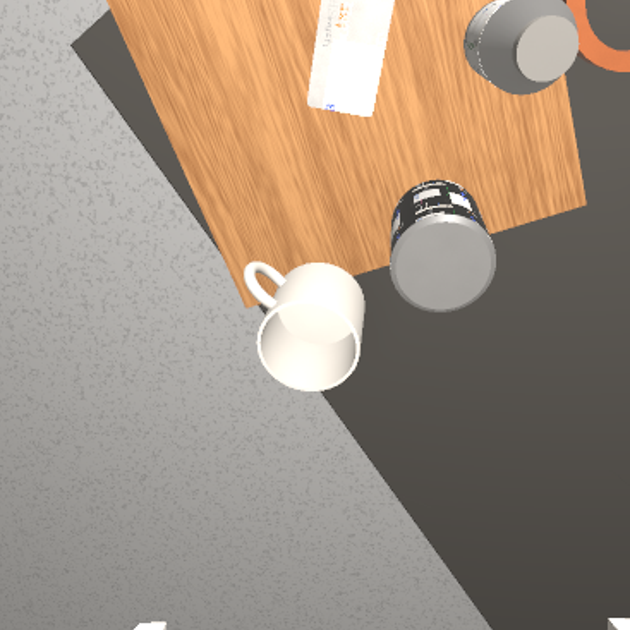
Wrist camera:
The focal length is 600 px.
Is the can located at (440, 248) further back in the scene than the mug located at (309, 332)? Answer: no
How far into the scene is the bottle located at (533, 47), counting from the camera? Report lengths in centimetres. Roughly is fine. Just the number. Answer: 32
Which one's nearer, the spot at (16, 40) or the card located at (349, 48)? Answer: card located at (349, 48)
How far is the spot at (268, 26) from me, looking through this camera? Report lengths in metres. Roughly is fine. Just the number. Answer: 0.48
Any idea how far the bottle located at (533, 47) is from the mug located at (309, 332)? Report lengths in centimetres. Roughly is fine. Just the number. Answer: 33
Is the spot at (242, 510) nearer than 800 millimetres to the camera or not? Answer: no
